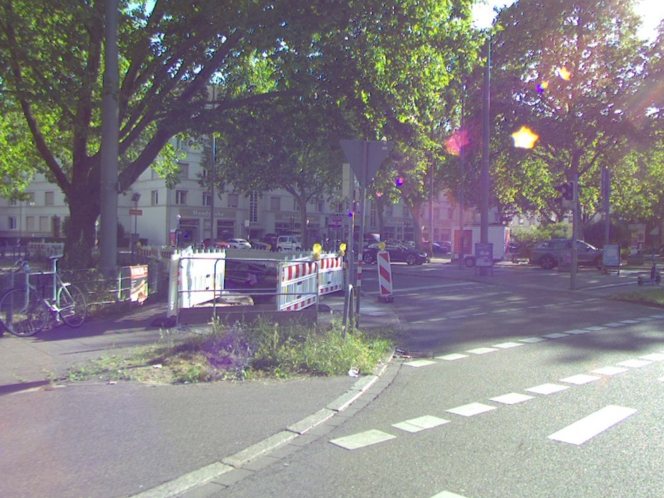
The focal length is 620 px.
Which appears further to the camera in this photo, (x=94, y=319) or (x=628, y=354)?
(x=94, y=319)

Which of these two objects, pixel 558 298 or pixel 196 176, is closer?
pixel 558 298

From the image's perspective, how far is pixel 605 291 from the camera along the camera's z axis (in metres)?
18.0

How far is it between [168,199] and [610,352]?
64386 millimetres

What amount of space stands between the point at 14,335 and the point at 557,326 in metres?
8.66

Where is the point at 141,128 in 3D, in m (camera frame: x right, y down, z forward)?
(-8.00, -4.85, 25.43)

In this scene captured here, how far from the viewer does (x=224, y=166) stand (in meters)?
60.2

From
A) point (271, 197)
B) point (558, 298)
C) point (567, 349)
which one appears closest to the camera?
point (567, 349)

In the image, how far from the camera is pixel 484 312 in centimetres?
1274

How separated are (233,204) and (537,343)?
222 feet

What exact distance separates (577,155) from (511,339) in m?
41.4

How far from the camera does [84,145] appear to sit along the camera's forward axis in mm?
19034

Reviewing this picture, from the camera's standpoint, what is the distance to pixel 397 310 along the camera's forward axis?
1307cm

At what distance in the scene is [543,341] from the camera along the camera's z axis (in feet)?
31.0

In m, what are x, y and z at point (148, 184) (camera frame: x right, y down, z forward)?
(-21.77, -7.31, 71.65)

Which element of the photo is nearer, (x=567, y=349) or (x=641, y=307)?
(x=567, y=349)

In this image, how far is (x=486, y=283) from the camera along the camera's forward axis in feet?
68.6

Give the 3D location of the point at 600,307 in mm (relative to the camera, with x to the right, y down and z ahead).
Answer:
(5917, 1242, 14182)

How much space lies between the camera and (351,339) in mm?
8186

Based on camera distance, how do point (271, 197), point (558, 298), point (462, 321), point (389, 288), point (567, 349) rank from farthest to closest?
point (271, 197), point (389, 288), point (558, 298), point (462, 321), point (567, 349)

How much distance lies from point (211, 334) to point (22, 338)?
8.01ft

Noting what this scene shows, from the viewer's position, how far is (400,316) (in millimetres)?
12150

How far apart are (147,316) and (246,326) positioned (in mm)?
2553
